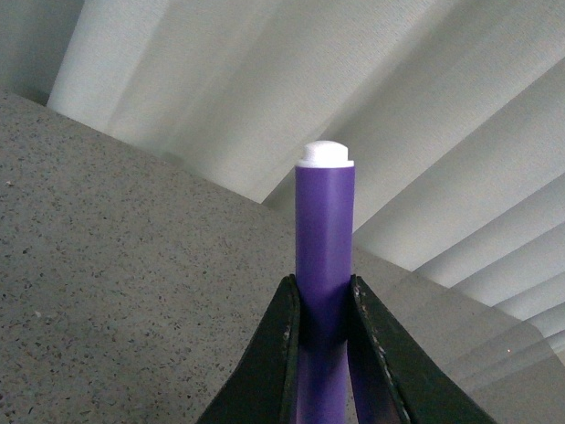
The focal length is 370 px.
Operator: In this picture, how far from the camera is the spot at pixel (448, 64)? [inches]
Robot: About 14.5 in.
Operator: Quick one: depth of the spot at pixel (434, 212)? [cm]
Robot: The depth is 50.3 cm.
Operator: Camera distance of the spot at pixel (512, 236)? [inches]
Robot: Somewhere near 22.8 in.
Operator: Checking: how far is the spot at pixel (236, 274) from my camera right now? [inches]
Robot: 12.7 in.
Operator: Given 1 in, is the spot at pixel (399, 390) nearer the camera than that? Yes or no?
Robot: no
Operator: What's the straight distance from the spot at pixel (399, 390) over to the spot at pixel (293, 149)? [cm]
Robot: About 33.0 cm, straight-line.
